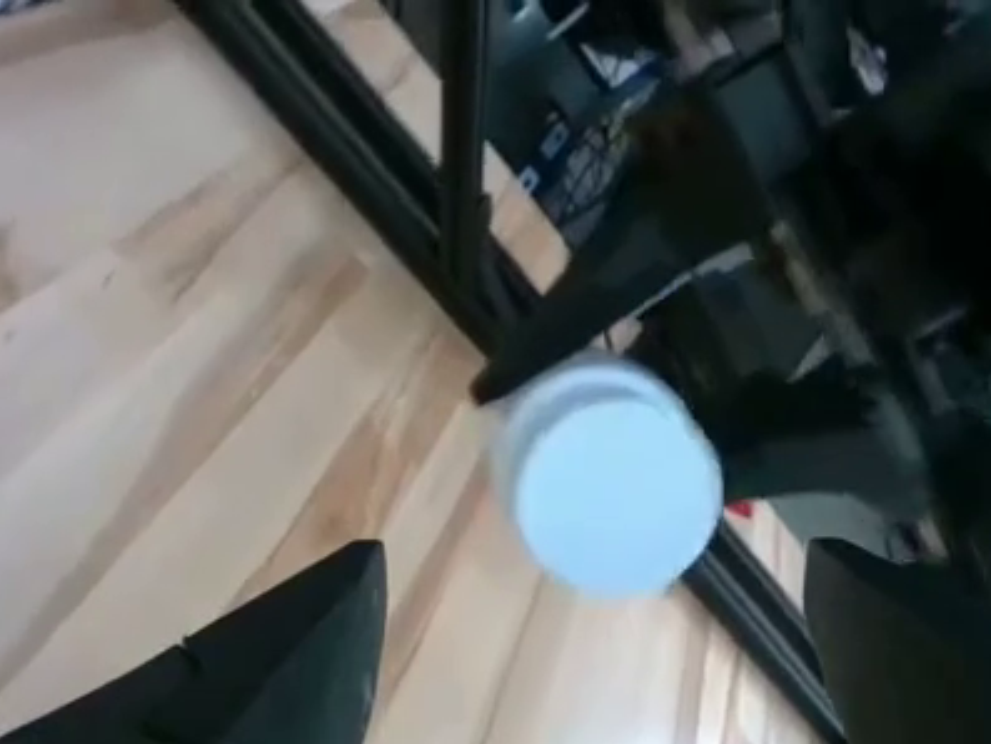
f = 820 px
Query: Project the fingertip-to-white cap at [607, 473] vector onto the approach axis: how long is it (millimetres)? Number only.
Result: 34
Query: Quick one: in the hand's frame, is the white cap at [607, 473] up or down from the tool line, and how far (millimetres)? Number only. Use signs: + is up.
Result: +2
